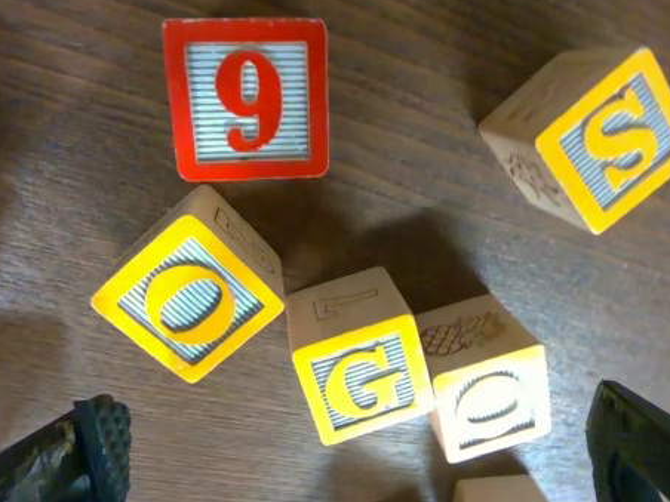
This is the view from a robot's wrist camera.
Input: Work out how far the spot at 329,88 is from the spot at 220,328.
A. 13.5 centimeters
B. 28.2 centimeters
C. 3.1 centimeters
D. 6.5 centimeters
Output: D.
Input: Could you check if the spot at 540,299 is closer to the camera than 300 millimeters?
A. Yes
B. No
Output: A.
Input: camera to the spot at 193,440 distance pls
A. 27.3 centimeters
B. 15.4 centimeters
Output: B.
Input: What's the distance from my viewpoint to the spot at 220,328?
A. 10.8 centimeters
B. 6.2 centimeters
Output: A.
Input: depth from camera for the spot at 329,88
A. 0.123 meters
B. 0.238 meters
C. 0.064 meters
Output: A.
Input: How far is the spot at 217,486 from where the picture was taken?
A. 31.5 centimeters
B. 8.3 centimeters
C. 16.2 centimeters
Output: C.
